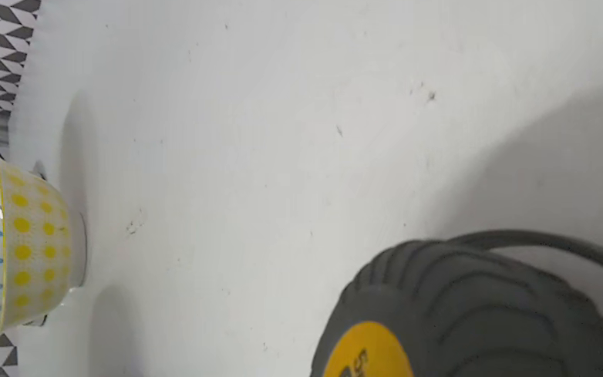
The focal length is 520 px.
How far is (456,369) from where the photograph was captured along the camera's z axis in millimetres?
64

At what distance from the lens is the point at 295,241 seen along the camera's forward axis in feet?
0.534

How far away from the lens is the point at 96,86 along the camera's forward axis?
35.7cm

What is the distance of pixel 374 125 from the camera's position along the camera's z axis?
5.49 inches

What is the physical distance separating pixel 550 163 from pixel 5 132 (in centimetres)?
76.6

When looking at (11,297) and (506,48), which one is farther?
(11,297)

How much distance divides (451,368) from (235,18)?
0.170m

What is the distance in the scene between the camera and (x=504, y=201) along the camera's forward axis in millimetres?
105

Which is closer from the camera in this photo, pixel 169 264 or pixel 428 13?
pixel 428 13

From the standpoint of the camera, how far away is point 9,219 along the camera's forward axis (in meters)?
0.326

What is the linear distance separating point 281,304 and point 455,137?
79mm

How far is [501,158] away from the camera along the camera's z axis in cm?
10.6

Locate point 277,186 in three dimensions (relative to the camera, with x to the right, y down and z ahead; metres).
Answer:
(-0.007, 0.001, 0.174)

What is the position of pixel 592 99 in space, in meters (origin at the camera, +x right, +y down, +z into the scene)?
(0.051, -0.014, 0.093)

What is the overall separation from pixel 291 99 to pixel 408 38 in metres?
0.050

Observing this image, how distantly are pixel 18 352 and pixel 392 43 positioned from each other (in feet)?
2.121

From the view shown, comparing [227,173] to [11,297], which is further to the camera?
[11,297]

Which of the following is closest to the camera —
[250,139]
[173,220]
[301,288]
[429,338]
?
[429,338]

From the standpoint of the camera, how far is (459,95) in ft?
0.385

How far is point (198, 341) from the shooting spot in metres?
0.213

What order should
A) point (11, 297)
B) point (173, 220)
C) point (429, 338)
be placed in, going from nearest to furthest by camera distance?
point (429, 338) → point (173, 220) → point (11, 297)

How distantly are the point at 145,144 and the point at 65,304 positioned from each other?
0.199m

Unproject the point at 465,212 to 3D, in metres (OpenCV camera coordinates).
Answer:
(0.036, 0.006, 0.112)
